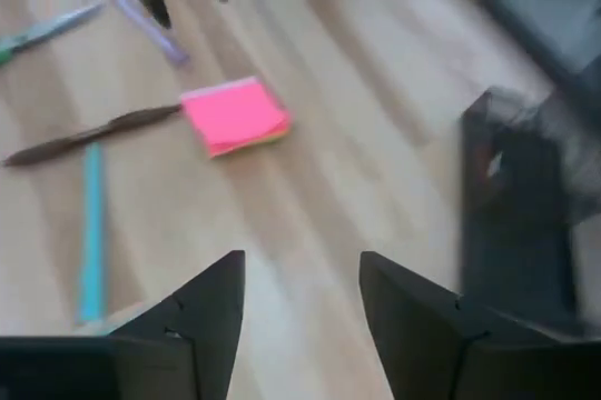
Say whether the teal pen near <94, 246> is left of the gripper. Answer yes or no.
Yes.
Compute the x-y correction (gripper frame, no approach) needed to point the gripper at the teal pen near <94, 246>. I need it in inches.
Left 5.2 in, down 2.4 in.
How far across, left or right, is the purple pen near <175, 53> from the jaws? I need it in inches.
Left 4.0 in.
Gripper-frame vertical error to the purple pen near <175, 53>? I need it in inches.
Up 2.7 in.
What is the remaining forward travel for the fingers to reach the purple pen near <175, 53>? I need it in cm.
27.4 cm.
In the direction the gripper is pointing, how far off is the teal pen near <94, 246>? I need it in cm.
12.7 cm.
